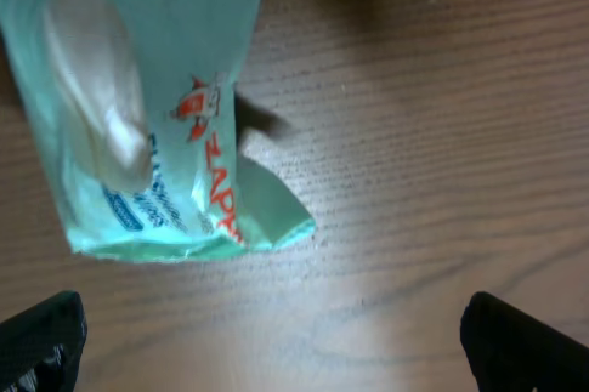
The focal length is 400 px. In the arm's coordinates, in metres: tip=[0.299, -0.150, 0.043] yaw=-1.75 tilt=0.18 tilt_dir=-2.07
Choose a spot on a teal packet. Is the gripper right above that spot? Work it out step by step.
Teal packet: pixel (128, 26)
Spot straight below the gripper: (244, 195)
Gap right in the picture: about -0.024 m
Gap up in the picture: about 0.065 m
Picture right, in the arm's axes = (cos(yaw), sin(yaw)) = (cos(-1.75), sin(-1.75)) = (-0.178, -0.984)
Picture up, in the arm's axes = (-sin(yaw), cos(yaw)) = (0.984, -0.178)
Move = gap right * picture right + gap up * picture up = -0.024 * (-0.178, -0.984) + 0.065 * (0.984, -0.178) = (0.068, 0.012) m
Target = tip + move = (0.299, -0.150) + (0.068, 0.012) = (0.367, -0.138) m
Length of the move = sqrt(0.068^2 + 0.012^2) = 0.069 m
Lined up (within 0.02 m)? 0.069 >= 0.02, so no
